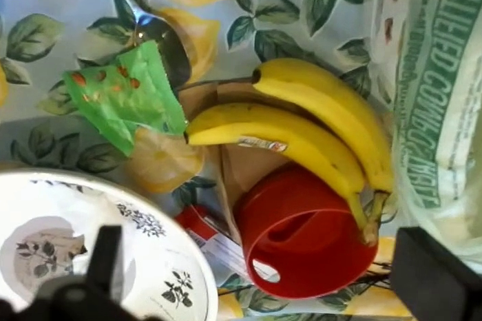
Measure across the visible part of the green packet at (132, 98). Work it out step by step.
Actual span ≈ 7.5 cm
Opposite edges: (86, 117), (169, 84)
Apparent span = √((169 - 86)² + (117 - 84)²) = 89 px
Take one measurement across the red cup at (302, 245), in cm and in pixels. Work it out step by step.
Actual span ≈ 13.3 cm
Opposite edges: (259, 183), (333, 290)
Apparent span = √((333 - 259)² + (290 - 183)²) = 130 px
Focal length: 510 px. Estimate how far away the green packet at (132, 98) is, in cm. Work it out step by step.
Distance = focal length × actual span / apparent span = 510 × 7.5 / 89 = 43.0 cm
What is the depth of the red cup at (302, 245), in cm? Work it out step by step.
Distance = focal length × actual span / apparent span = 510 × 13.3 / 130 = 52.2 cm
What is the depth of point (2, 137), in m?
0.48
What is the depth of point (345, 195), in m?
0.43
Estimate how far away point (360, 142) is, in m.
0.43
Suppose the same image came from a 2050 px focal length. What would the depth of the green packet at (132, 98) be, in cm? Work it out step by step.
Distance = focal length × actual span / apparent span = 2050 × 7.5 / 89 = 172.8 cm
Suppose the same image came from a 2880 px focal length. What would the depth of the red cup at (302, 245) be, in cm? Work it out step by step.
Distance = focal length × actual span / apparent span = 2880 × 13.3 / 130 = 294.6 cm
